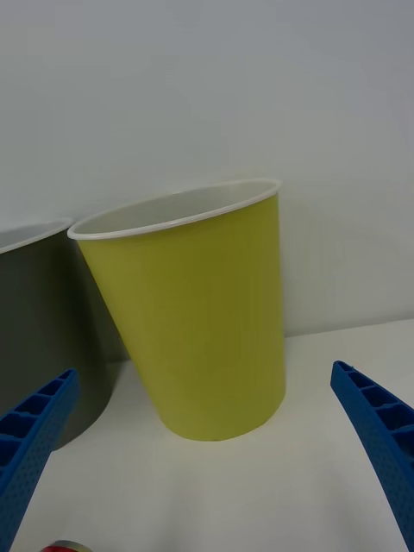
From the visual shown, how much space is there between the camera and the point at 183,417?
33.6cm

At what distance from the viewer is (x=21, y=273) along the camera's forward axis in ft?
1.00

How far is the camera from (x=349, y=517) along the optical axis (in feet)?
0.81

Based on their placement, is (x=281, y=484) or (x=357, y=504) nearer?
(x=357, y=504)

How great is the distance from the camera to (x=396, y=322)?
461mm

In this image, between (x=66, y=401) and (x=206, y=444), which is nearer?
(x=66, y=401)

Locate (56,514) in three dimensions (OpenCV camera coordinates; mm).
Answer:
(-135, 216, 304)

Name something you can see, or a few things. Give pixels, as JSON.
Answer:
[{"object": "red can", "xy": [66, 547]}]

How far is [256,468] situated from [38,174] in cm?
42.4

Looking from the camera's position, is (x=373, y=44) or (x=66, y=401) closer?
(x=66, y=401)

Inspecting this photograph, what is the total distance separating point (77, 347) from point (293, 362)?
26.3cm

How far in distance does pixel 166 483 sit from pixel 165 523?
36 mm

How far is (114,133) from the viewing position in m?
0.41

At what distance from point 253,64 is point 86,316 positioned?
13.34 inches

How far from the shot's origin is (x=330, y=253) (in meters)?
0.43

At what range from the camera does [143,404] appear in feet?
1.38

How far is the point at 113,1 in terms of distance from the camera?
352mm

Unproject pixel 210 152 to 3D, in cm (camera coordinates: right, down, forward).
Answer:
(0.5, -14.9, 40.4)
